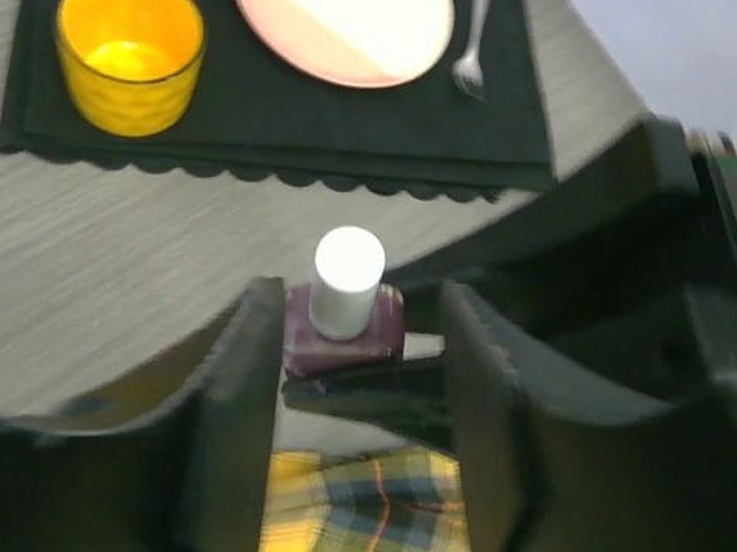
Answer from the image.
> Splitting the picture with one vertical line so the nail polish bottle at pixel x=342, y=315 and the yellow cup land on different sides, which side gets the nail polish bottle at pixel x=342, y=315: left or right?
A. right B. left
A
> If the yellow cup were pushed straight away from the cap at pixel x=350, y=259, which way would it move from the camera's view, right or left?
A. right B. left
B
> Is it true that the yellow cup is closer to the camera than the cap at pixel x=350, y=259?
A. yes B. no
B
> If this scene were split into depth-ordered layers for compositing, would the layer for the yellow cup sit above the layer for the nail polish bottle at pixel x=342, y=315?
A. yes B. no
B
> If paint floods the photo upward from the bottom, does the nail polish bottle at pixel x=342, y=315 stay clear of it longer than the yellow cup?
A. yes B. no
B
